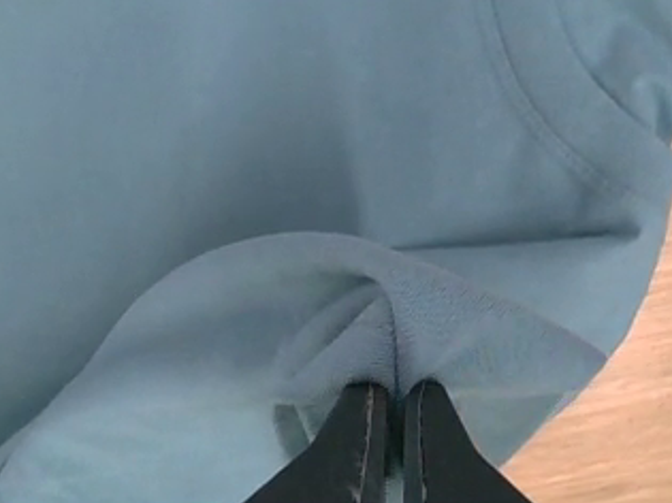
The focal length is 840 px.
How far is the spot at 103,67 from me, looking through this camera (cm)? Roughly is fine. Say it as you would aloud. Thirty-one centimetres
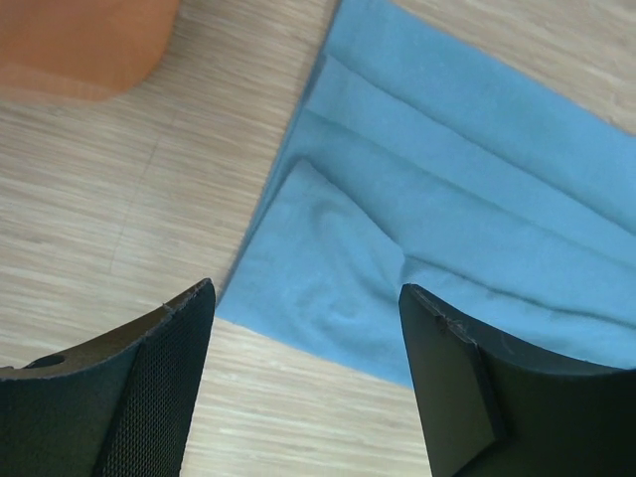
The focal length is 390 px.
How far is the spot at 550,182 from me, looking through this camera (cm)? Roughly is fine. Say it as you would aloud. Thirty-one centimetres
